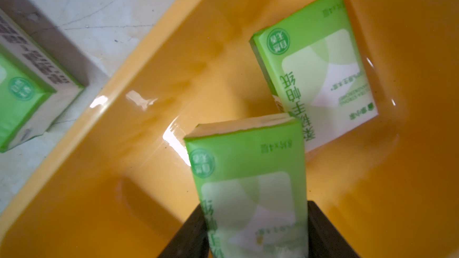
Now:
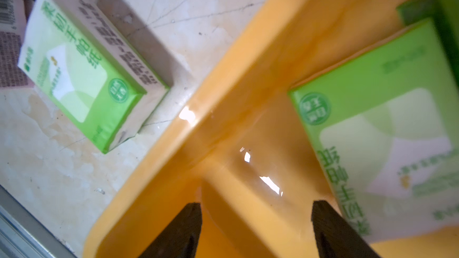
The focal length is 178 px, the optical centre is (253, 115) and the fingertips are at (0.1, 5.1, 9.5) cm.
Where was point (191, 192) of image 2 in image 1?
[109, 191]
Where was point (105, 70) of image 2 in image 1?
[4, 68]
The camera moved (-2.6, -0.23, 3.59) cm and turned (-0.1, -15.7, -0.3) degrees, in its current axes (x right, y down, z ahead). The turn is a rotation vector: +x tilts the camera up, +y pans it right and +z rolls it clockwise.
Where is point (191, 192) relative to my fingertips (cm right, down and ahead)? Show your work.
Match in image 1: (109, 191)
Lens distortion: small
Corrected for the turn = (109, 191) rotated by (0.1, 15.7, 0.3) degrees = (176, 178)
Shift in x = 176 - 191 = -15 px
Pixels from centre = 176 - 253 = -77 px
Depth = (focal length × move right - pixels from centre × move ahead) / shift = (178 × (-2.6) - (-77) × 3.59) / (-15) = (-462.8 - (-276.43)) / (-15) = -186.37 / (-15) = 12.4 cm
Right of the camera ≈ -4.4 cm
Down from the camera ≈ 5.0 cm
Offset = (right, down, depth) - fingertips = (-4.4, 5.0, 12.4) - (0.1, 5.1, 9.5) = (-4.5, -0.1, 2.9) cm
Between the fingers? no
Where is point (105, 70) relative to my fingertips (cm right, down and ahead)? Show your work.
Match in image 1: (4, 68)
Lens distortion: small
Corrected for the turn = (4, 68) rotated by (0.1, 15.7, 0.3) degrees = (110, 79)
Shift in y = 79 - 70 = 9 px, too small to triangulate
Depth by eye ≈ 9.6 cm
Right of the camera ≈ -8.1 cm
Down from the camera ≈ -2.3 cm
Offset = (right, down, depth) - fingertips = (-8.1, -2.3, 9.6) - (0.1, 5.1, 9.5) = (-8.2, -7.4, 0.1) cm
Between the fingers? no
